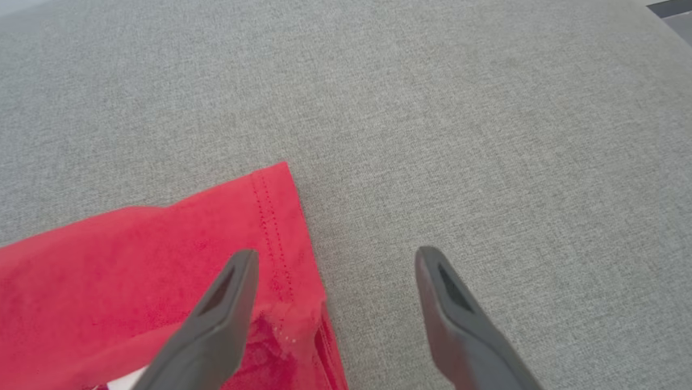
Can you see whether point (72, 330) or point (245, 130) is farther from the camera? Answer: point (245, 130)
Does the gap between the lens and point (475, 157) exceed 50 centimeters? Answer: No
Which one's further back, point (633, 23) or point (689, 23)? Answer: point (689, 23)
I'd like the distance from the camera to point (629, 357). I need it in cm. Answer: 15.1
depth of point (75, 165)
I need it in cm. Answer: 21.4
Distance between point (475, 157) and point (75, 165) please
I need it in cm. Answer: 20.9
